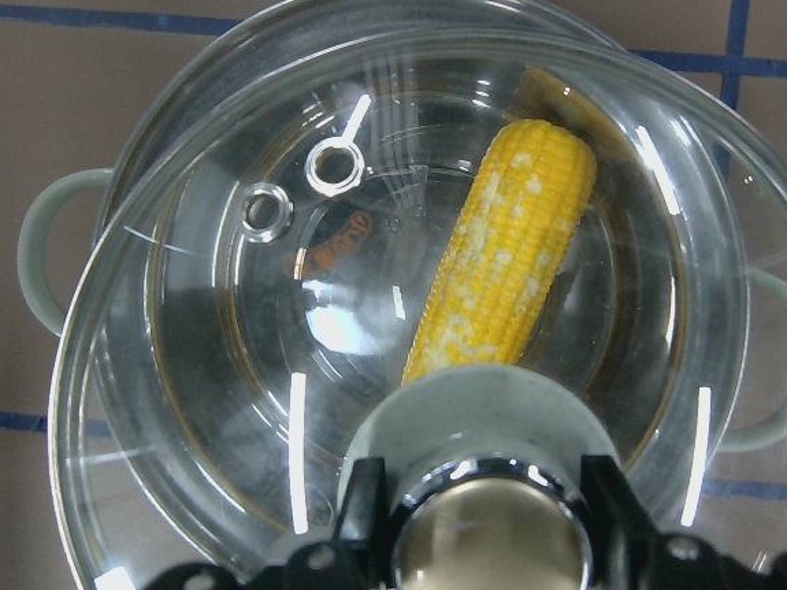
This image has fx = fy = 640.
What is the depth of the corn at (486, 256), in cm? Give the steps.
Actual size: about 4.6 cm
Endpoints: (451, 241), (550, 283)
Apparent size = sqrt((550 - 451)^2 + (283 - 241)^2) = 108 px
Distance = focal length * actual size / apparent size = 640 * 4.6 / 108 = 27.3 cm
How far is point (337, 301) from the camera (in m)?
0.284
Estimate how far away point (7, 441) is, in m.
0.378
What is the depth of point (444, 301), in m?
0.273
